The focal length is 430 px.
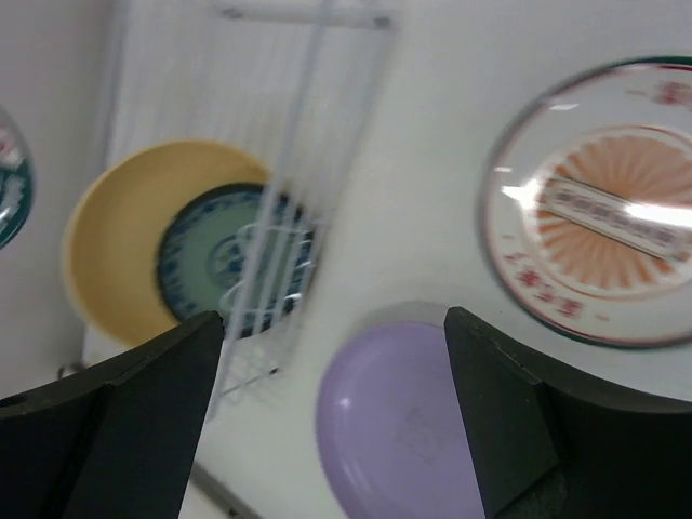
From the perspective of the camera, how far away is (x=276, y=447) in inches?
18.31

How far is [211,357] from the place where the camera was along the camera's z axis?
137mm

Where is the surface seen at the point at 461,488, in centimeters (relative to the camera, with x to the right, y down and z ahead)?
(9.0, 18.0, 33.8)

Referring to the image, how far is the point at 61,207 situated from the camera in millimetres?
746

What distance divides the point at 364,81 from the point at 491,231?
18.9 cm

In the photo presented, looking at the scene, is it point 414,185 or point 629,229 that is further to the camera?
point 414,185

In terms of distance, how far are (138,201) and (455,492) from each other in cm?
34.0

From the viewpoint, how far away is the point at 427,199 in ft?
1.187

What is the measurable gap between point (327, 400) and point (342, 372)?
0.099 feet

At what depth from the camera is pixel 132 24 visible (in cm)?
65.9

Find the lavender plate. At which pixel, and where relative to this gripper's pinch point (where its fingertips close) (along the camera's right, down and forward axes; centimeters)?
[400, 422], offset (5.1, 11.9, 22.1)

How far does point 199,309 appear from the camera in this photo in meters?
0.367

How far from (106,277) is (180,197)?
0.278ft

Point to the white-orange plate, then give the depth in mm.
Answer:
[606,205], 273 mm

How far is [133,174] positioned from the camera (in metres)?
0.317

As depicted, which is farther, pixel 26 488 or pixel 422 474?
pixel 422 474

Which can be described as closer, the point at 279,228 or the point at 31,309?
the point at 279,228

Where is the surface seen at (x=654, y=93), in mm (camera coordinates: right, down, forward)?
(188, -104, 260)

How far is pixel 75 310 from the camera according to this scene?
80.0 cm

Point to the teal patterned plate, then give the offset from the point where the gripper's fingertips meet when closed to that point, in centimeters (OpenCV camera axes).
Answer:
[222,260], offset (-10.2, -2.1, 21.3)
